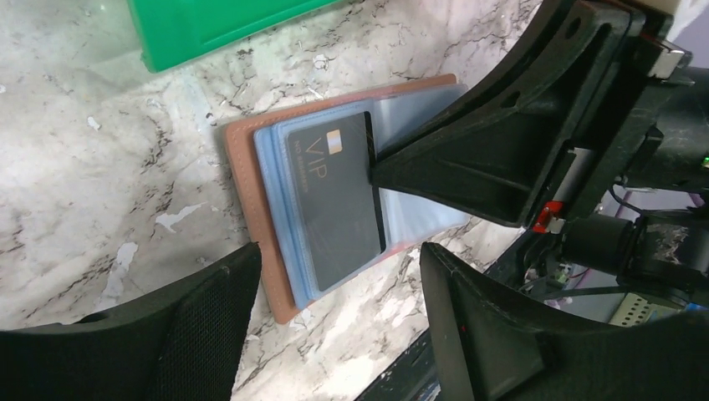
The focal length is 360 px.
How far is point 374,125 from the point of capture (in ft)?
0.641

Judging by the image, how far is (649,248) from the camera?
1.091 feet

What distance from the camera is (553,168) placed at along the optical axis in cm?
16.2

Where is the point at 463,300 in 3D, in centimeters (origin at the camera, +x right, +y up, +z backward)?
(2.7, -2.4, -9.2)

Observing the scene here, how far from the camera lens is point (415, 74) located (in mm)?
220

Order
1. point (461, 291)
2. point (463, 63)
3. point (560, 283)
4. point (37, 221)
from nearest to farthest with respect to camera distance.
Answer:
point (461, 291) → point (37, 221) → point (463, 63) → point (560, 283)

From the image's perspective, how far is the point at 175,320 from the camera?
0.077m

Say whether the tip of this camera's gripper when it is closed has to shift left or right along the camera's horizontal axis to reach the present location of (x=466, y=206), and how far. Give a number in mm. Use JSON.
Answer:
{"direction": "right", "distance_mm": 64}

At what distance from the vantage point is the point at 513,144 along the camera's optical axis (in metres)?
0.170

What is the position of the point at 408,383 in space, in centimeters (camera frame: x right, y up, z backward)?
(4.1, -14.4, -29.2)

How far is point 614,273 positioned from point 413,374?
0.242 m

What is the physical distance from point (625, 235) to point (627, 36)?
1.002ft

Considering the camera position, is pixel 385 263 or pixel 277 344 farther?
pixel 385 263

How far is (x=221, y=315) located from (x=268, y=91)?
0.335ft

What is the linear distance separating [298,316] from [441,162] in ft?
0.375

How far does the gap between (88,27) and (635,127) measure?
0.199 metres

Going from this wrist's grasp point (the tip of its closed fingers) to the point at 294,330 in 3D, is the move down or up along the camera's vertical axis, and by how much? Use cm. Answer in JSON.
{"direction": "down", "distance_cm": 5.2}

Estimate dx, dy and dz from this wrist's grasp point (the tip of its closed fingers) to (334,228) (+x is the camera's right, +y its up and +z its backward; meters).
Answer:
(-0.005, 0.006, -0.042)

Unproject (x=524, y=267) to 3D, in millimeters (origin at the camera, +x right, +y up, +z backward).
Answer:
(172, -65, -373)

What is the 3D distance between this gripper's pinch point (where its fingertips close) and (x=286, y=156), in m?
0.050

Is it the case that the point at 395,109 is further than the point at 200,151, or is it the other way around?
the point at 395,109

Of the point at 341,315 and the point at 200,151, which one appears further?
the point at 341,315

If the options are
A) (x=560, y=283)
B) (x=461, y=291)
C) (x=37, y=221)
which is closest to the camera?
(x=461, y=291)

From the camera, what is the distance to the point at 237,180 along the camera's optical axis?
15.8 cm

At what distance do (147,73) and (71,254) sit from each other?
0.071 m

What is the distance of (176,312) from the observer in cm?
7.9

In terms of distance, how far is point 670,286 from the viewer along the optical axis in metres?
0.317
